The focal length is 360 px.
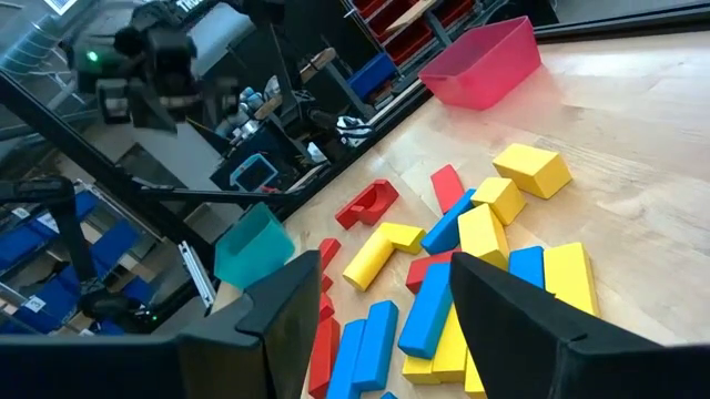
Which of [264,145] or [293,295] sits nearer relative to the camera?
[293,295]

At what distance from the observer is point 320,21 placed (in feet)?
14.35

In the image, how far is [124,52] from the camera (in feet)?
1.67

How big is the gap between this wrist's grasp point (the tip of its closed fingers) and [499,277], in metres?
0.03

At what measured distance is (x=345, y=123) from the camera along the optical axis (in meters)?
0.87

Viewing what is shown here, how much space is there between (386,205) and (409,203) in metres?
0.04

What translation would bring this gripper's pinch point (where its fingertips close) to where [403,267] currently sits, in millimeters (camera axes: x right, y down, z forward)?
(38, 50, 267)

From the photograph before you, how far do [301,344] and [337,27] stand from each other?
15.901ft

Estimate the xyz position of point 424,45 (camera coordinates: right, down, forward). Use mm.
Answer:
(801, -1855, 4226)

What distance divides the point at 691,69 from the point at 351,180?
488 millimetres

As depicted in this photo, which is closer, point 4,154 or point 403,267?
point 403,267

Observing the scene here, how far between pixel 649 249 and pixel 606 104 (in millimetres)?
191

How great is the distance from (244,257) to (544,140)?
1.487ft

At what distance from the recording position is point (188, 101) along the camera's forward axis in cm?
50.6

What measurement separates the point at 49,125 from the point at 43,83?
4234 millimetres

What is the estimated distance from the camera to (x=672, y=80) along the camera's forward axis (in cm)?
31.4

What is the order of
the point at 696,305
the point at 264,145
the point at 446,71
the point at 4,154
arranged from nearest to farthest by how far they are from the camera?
the point at 696,305 < the point at 446,71 < the point at 264,145 < the point at 4,154

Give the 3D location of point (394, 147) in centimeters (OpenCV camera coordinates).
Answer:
(6.9, -9.9, 65.7)

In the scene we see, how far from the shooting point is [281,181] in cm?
290.8

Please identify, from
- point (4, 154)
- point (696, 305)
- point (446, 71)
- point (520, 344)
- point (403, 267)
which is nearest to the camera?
point (520, 344)

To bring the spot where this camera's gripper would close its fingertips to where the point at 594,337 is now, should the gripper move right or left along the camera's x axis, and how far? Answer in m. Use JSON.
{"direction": "right", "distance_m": 0.029}

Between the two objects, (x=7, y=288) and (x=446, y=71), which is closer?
(x=446, y=71)

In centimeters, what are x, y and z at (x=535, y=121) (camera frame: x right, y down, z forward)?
(20.7, -9.4, 41.2)

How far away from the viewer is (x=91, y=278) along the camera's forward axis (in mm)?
761

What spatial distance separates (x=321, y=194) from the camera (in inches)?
29.13

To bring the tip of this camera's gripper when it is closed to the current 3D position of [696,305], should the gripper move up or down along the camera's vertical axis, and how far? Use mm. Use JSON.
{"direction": "down", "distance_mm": 36}

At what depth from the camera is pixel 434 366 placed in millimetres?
245
